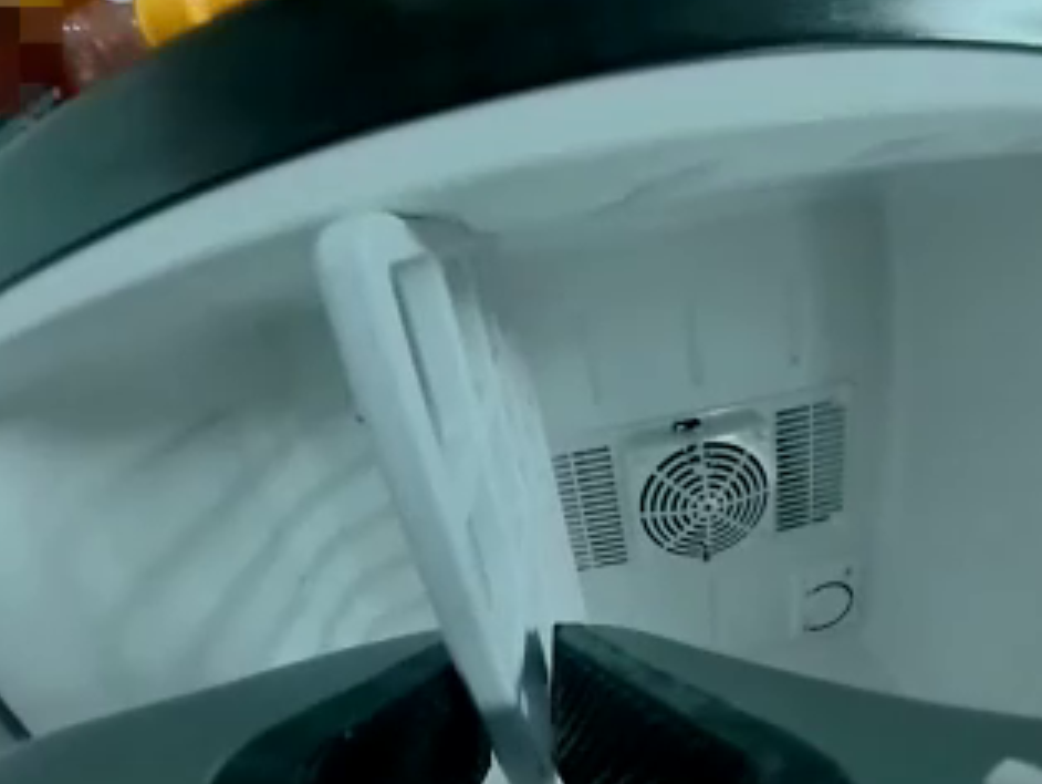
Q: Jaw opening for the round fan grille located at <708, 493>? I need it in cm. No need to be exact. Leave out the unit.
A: 8
